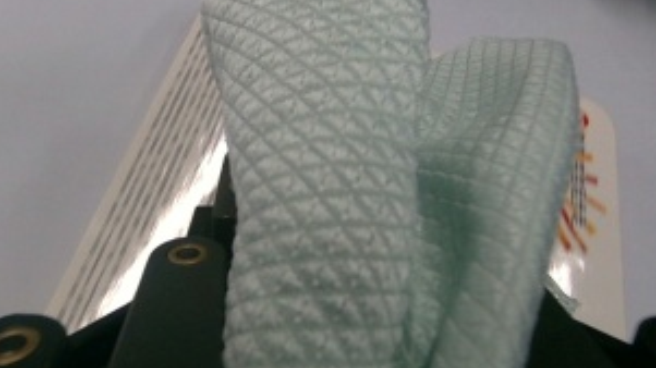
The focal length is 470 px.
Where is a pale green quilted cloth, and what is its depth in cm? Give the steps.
Location: (402, 153)
Opposite edges: (236, 190), (563, 190)
Size in pixels = 563 - 236 = 327 px
Real size ~ 4.6 cm
Distance = focal length * real size / size in pixels = 470 * 4.6 / 327 = 6.6 cm
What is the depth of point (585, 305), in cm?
11.5
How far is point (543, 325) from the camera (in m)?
0.066
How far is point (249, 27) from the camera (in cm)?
7.1
